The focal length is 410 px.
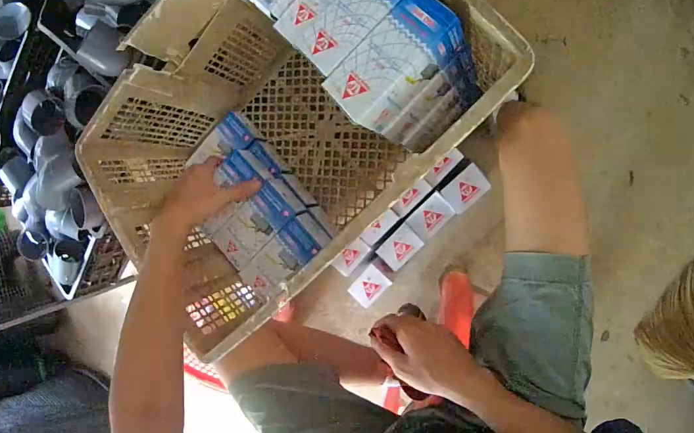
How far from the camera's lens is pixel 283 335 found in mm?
625

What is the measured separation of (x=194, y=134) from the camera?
660 mm

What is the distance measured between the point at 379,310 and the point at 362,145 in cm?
48.7

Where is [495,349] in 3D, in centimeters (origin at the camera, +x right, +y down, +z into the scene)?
(16.8, 14.7, 41.2)

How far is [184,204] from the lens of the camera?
0.490 meters

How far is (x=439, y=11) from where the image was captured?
0.308 meters

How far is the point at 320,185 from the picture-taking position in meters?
0.639

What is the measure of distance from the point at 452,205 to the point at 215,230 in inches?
17.05

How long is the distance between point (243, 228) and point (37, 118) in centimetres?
65.0

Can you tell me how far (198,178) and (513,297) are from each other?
0.426 m

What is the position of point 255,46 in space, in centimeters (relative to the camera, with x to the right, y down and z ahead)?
(-14.0, -27.1, 59.1)

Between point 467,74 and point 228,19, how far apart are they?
0.329m

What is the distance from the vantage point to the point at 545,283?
367 mm

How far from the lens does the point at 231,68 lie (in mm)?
593

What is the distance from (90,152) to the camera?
47.6 cm

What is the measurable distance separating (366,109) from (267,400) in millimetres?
423

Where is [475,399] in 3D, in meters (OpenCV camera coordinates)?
(0.142, 0.193, 0.383)

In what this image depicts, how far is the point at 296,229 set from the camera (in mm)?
546
